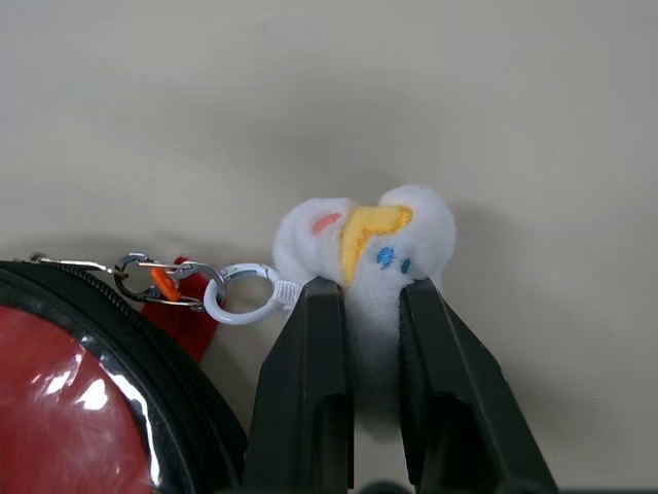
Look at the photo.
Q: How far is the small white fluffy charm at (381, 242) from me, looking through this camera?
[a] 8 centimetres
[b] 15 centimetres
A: a
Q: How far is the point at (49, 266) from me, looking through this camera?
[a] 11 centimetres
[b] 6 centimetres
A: a
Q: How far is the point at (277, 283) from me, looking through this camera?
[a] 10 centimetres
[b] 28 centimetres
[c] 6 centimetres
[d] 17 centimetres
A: a
